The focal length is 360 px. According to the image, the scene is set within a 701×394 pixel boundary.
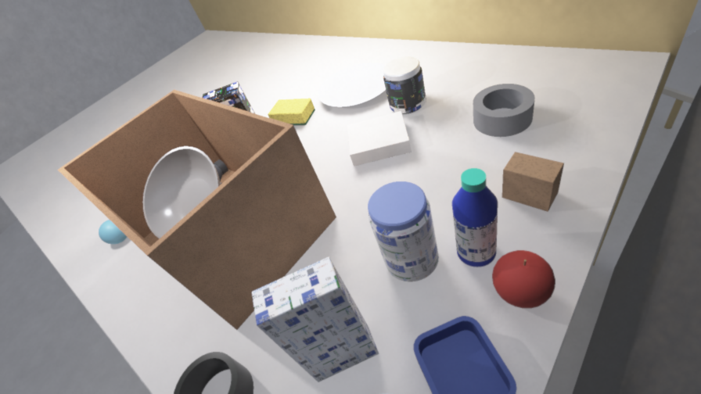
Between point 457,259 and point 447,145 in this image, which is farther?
point 447,145

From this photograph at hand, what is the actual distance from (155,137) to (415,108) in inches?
22.47

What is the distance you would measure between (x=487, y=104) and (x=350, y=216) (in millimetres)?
377

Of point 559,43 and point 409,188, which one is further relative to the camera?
point 559,43

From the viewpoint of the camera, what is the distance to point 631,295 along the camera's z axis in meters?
0.624

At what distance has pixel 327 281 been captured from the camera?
37.3cm

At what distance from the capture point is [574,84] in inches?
30.05

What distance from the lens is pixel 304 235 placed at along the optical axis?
0.636m

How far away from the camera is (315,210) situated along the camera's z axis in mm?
637

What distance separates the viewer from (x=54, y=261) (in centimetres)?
83.6

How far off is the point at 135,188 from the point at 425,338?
648mm

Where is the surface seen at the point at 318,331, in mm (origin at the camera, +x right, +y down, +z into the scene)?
(-37, 152, 406)

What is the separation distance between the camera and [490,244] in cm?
50.7

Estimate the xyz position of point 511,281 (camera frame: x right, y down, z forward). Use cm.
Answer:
(20.2, 10.6, 45.2)

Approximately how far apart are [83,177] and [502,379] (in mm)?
769

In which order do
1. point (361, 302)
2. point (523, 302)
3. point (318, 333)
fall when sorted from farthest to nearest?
point (361, 302) > point (523, 302) > point (318, 333)

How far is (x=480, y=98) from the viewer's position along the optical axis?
73.7cm
